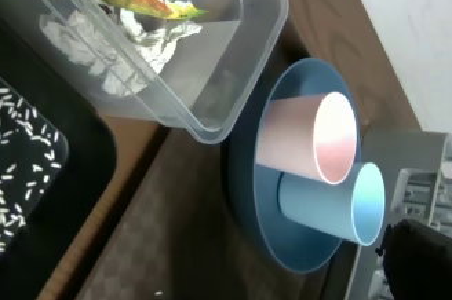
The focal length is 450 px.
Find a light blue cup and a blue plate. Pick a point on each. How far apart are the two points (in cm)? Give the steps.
Light blue cup: at (341, 209), depth ≈ 39.7 cm
Blue plate: at (301, 247), depth ≈ 44.5 cm
Difference across the image ≈ 5.5 cm
Depth difference = 44.5 - 39.7 = 4.8 cm
Straight-line distance = sqrt(difference across the image^2 + depth difference^2) = sqrt(5.5^2 + 4.8^2) = 7.3 cm
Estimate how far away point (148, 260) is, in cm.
34.2
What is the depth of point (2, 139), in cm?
26.6
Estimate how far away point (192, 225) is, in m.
0.376
